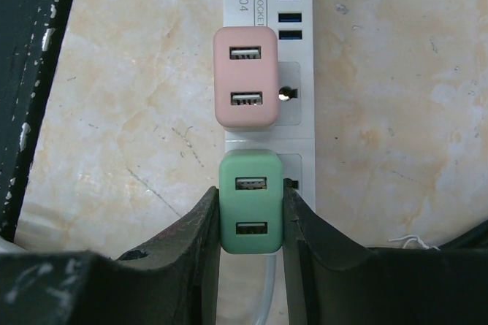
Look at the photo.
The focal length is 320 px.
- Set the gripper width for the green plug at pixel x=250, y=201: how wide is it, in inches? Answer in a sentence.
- The span of the green plug at pixel x=250, y=201 from edge to edge is 1.0 inches.
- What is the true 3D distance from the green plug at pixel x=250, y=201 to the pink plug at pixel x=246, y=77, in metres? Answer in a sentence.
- The green plug at pixel x=250, y=201 and the pink plug at pixel x=246, y=77 sit about 0.049 metres from each other.
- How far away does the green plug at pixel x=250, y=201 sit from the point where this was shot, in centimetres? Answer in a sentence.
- The depth of the green plug at pixel x=250, y=201 is 12.4 centimetres.
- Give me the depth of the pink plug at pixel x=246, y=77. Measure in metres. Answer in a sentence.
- The pink plug at pixel x=246, y=77 appears at a camera distance of 0.123 metres.
